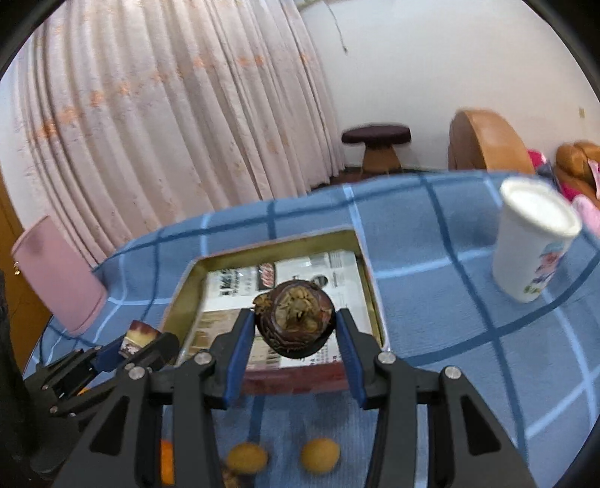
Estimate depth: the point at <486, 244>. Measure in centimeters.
20.8
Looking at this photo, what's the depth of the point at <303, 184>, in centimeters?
198.0
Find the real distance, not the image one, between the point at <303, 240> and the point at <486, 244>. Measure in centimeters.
23.1
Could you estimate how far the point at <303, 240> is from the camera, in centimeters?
25.0
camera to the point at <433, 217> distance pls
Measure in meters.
0.234
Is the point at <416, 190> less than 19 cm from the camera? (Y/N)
N
